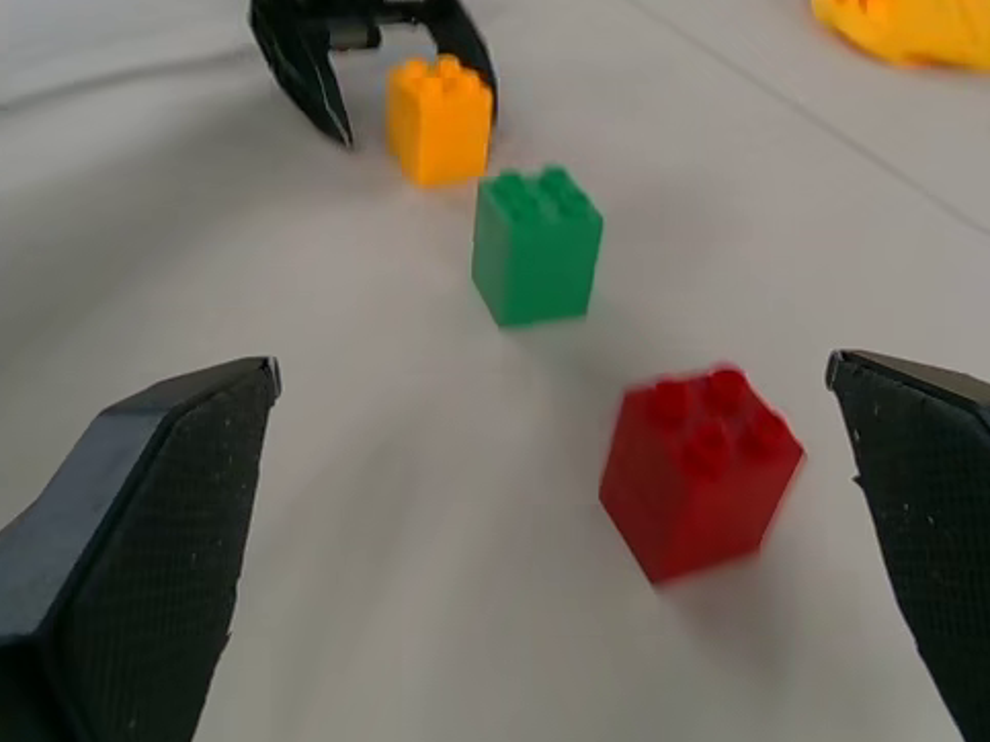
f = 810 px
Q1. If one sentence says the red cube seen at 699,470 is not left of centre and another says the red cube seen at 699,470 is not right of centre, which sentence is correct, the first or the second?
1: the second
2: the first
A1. 2

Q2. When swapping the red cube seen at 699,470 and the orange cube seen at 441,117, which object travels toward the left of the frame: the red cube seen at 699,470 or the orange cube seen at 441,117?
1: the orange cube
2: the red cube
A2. 2

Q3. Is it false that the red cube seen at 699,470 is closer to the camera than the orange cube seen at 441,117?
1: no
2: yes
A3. 1

